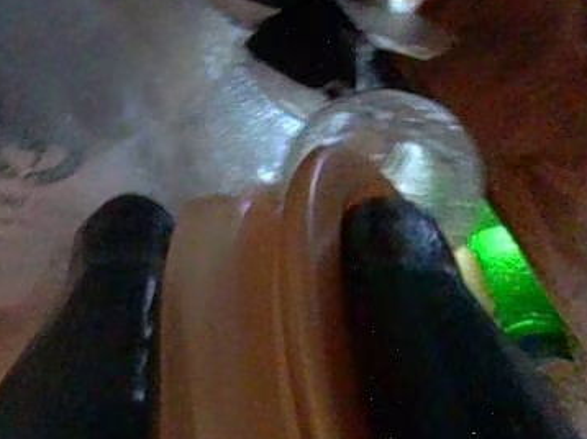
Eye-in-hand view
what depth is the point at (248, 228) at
Estimated at 8.6 centimetres.
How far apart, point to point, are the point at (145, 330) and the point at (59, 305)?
It comes to 1.1 centimetres.
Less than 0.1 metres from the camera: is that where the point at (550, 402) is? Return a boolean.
True
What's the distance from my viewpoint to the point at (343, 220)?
I'd say 8.8 centimetres.
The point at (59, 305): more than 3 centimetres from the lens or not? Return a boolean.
True
